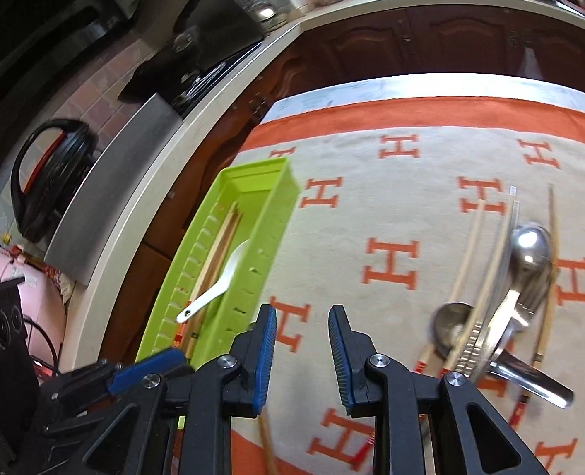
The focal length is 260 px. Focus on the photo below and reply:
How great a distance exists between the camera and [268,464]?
15.1cm

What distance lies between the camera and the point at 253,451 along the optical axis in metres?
0.164

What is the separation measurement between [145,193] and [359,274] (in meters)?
0.321

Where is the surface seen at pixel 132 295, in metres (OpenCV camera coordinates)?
(-0.254, 0.088, 0.338)

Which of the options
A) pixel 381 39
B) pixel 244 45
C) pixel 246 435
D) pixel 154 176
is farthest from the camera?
pixel 244 45

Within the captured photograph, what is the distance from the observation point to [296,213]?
28.6cm

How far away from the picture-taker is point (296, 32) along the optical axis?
2.025 ft

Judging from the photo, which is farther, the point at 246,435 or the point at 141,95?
the point at 141,95

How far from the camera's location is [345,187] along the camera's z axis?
27.1 centimetres

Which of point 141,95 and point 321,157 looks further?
point 141,95

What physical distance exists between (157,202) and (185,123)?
17.5 centimetres

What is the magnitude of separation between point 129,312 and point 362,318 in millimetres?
350

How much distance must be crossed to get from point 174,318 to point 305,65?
81.3 cm

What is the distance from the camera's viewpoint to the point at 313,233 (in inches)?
10.20

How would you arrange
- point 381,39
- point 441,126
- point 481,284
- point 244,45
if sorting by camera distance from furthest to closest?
point 244,45 > point 381,39 > point 441,126 > point 481,284

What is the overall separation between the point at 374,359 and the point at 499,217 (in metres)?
0.189

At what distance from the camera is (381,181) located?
9.88 inches

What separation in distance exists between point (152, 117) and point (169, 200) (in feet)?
0.545

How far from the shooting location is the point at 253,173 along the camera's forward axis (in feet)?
1.041

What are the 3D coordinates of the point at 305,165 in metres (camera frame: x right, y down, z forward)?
(0.016, -0.094, 0.324)

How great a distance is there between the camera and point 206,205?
0.316 metres

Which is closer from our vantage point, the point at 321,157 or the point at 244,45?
the point at 321,157

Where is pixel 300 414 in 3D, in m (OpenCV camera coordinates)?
(0.006, 0.142, 0.169)
